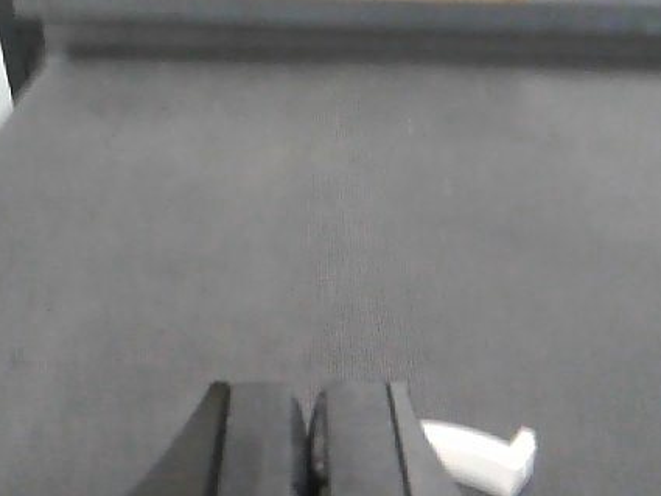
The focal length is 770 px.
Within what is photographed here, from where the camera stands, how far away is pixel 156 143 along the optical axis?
715mm

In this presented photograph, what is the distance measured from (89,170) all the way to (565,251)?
410mm

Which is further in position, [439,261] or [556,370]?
[439,261]

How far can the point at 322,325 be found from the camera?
521 millimetres

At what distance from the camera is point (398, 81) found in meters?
0.851

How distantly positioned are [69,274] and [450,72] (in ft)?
1.672

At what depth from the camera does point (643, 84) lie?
87.1 cm

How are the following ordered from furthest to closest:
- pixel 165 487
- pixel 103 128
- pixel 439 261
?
pixel 103 128 → pixel 439 261 → pixel 165 487

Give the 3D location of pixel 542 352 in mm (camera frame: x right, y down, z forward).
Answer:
(138, 68, 512)

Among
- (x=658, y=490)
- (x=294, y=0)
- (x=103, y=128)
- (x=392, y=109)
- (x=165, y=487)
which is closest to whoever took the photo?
(x=165, y=487)

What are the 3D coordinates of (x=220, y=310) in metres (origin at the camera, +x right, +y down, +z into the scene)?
(-0.077, 0.043, 0.530)

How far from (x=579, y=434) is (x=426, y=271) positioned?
0.164 metres

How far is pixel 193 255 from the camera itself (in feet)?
1.897

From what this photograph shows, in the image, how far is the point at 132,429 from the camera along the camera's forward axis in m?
0.443

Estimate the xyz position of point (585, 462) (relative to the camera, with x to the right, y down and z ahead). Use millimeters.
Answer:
(142, 120, 443)

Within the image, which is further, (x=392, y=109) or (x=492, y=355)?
(x=392, y=109)

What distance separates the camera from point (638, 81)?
874mm

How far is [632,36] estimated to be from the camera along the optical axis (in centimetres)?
88.7

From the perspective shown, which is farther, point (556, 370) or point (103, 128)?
point (103, 128)

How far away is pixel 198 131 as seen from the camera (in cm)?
73.8

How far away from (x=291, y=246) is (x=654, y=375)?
10.39 inches

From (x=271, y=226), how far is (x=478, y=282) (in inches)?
6.59

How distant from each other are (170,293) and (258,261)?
0.072 meters
